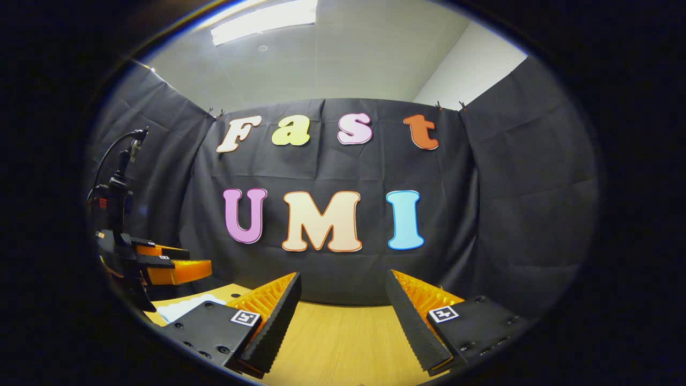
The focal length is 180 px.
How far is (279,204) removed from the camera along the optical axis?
0.759 meters

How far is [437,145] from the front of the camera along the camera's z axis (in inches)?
32.51

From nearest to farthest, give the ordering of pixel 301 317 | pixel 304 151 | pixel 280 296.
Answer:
pixel 280 296
pixel 301 317
pixel 304 151

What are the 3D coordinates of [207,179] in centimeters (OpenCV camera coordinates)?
(-82.6, -12.2, 80.7)

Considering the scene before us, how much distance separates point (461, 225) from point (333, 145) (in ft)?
2.666

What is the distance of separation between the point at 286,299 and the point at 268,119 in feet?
3.754

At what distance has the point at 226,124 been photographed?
37.02 inches

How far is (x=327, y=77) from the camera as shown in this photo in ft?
5.356

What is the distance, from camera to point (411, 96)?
6.132ft

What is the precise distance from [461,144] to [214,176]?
59.26 inches

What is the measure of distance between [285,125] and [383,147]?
0.590 metres

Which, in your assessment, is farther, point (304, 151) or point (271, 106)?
point (271, 106)

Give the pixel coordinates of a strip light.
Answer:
(262, 21)

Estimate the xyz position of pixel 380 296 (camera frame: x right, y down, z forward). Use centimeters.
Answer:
(17.4, 51.3, 64.6)

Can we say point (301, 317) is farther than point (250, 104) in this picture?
No

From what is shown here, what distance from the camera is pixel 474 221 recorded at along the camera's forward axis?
69.7cm

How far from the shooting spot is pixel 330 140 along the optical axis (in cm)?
85.6

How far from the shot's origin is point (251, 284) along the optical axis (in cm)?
67.2
